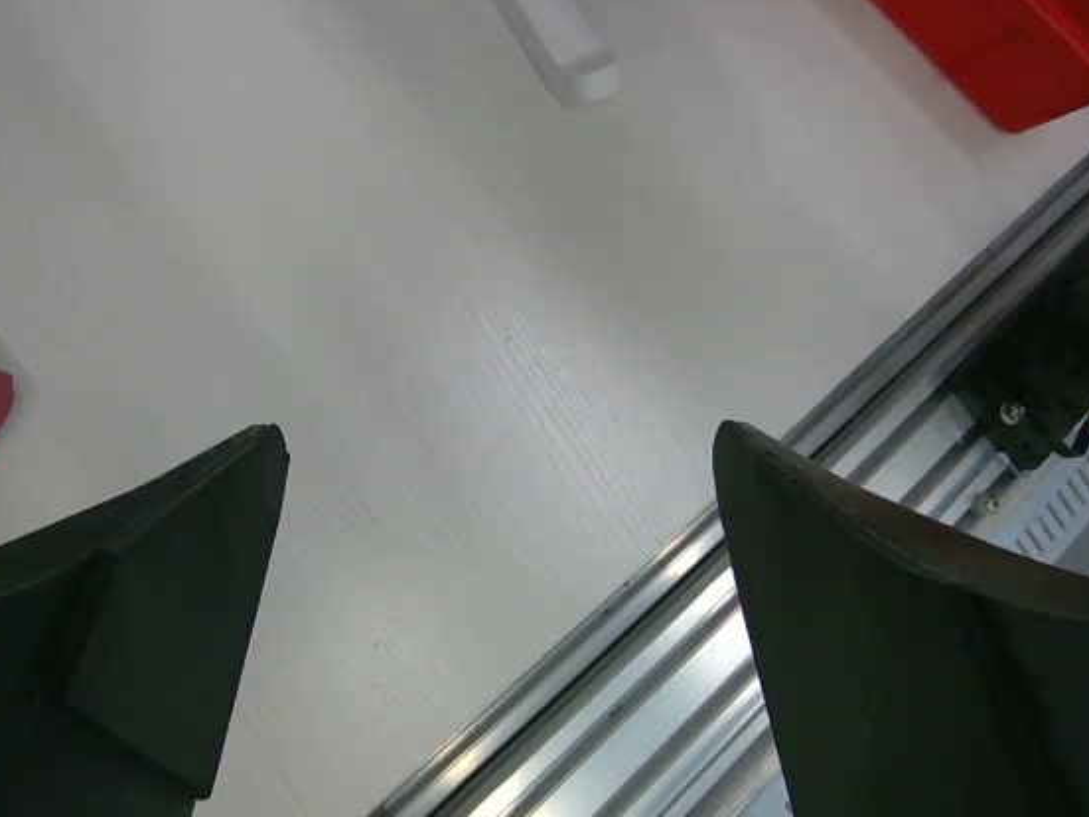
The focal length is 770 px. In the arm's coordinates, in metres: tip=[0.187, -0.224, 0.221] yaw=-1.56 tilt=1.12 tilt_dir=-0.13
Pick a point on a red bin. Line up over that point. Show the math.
Red bin: pixel (1009, 12)
Spot straight below the gripper: (376, 489)
Gap right in the picture ≈ 0.323 m
Gap up in the picture ≈ 0.251 m
Picture right, in the arm's axes = (cos(yaw), sin(yaw)) = (cos(-1.56), sin(-1.56)) = (0.011, -1.000)
Picture up, in the arm's axes = (-sin(yaw), cos(yaw)) = (1.000, 0.011)
Move = gap right × picture right + gap up × picture up = 0.323 × (0.011, -1.000) + 0.251 × (1.000, 0.011) = (0.255, -0.320) m
New position = tip + move = (0.187, -0.224) + (0.255, -0.320) = (0.442, -0.544) m
Distance to move = √(0.255² + (-0.320)²) = 0.409 m
Lined up to begin with (within 0.02 m)? 0.409 ≥ 0.02, so no
